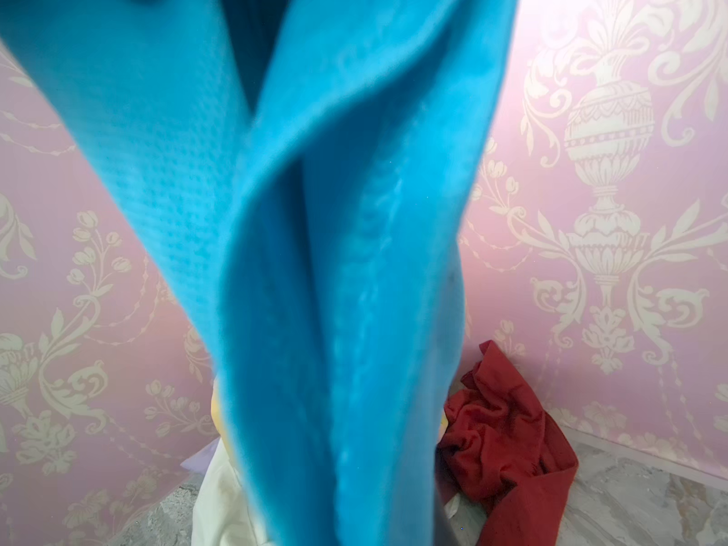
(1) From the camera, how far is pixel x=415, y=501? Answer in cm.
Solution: 6.5 centimeters.
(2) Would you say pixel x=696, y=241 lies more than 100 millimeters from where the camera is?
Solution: Yes.
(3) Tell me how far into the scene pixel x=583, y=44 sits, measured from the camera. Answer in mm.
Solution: 292 millimeters.
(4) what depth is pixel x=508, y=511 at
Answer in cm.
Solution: 31.6 centimeters.
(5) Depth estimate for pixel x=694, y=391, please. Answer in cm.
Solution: 32.7 centimeters.
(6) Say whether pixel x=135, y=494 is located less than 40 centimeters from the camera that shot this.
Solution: No.
